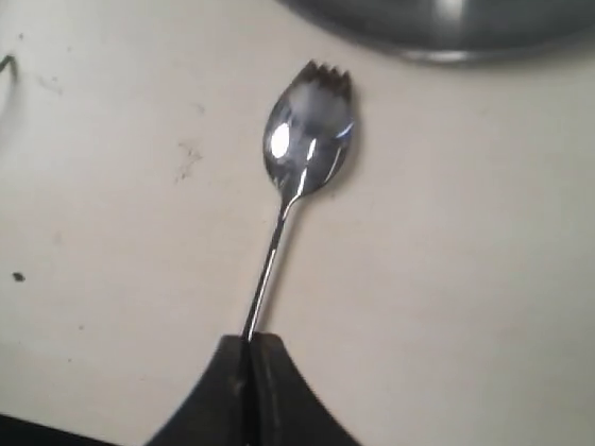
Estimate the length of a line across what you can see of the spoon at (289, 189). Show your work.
Actual size ≈ 13.5 cm
Opposite edges: (243, 329), (330, 67)
Size in pixels = √((330 − 243)² + (329 − 67)²) = 276 px
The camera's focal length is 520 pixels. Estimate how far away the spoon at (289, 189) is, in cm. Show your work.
Depth = focal length × actual size ÷ size in pixels = 520 × 13.5 ÷ 276 = 25.4 cm
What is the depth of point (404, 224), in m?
0.250
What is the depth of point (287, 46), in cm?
24.6
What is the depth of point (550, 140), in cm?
23.7
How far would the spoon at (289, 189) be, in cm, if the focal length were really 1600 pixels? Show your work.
Depth = focal length × actual size ÷ size in pixels = 1600 × 13.5 ÷ 276 = 78.3 cm
